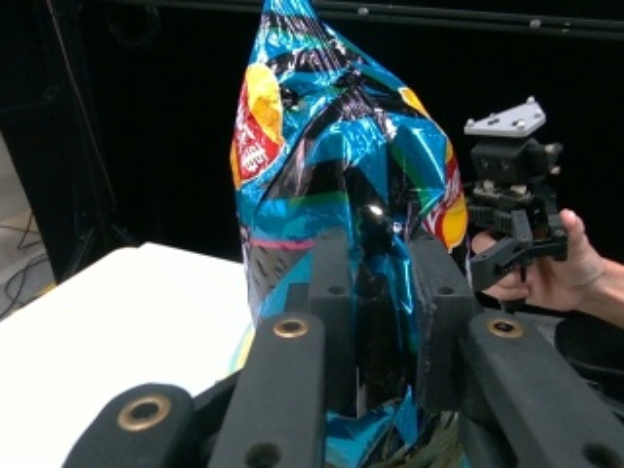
Between the point at 4,104 and the point at 506,363, what's the distance in inches? Leave out the unit.
Answer: 58.1
Camera-to-point at 6,131 range in inches? Leave out the unit.
Answer: 47.9
Tell me if the point at 4,104 is beyond 33 inches from the camera.
Answer: Yes.
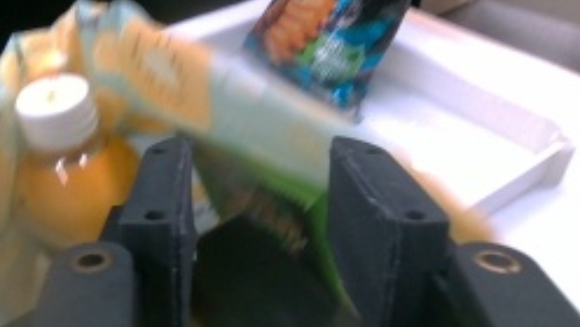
Between the point at 513,80 and the point at 536,43, what's the distance in inches? Leave out the unit.
Answer: 50.8
Camera-to-point at 162,300 range in inches? Leave out the unit.
Answer: 2.9
Tell me if the point at 398,8 is beyond 9 inches from the camera.
Answer: Yes.
